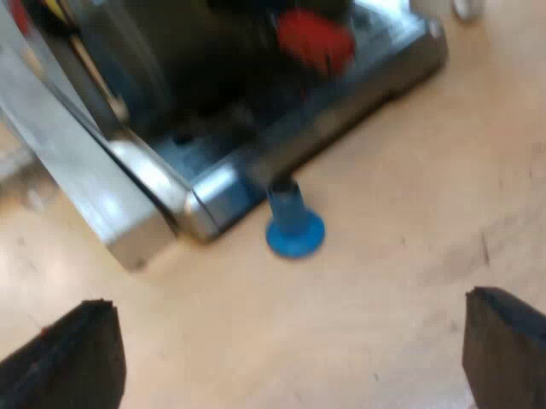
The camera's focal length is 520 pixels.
**Question:** Which horizontal direction must the espresso machine seen at 136,183 itself travel to be centred in the picture? Return JSON.
**Answer:** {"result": "right"}

**Question:** Across the image, toward the blue tamper seen at 294,226, which way does the espresso machine seen at 136,183 need to go? Left or right? Return JSON.
**Answer:** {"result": "right"}

**Question:** Would the gripper, opening to 4 inches, be too small for the blue tamper seen at 294,226? Return JSON.
**Answer:** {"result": false}

